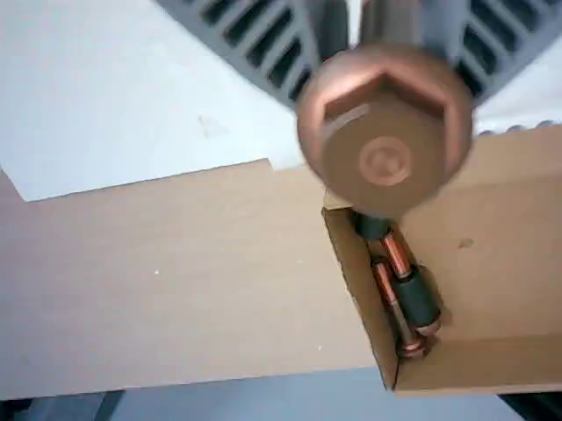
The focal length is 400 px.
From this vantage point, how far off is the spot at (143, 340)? 404 mm
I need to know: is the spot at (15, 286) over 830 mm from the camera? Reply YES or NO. NO
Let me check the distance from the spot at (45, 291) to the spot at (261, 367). 229 mm
